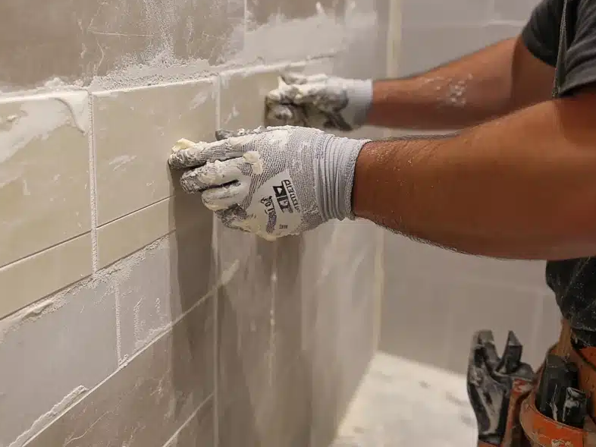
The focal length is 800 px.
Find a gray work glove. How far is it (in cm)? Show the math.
Pixel: (273, 177)
Opposite edges: (169, 164), (351, 180)
Size in pixels = sqrt((351 - 169)^2 + (180 - 164)^2) = 183 px
Actual size ≈ 20.0 cm
Distance = focal length * actual size / size in pixels = 800 * 20.0 / 183 = 87.4 cm
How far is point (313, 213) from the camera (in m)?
0.89
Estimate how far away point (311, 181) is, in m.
0.87
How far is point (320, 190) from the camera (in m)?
0.87
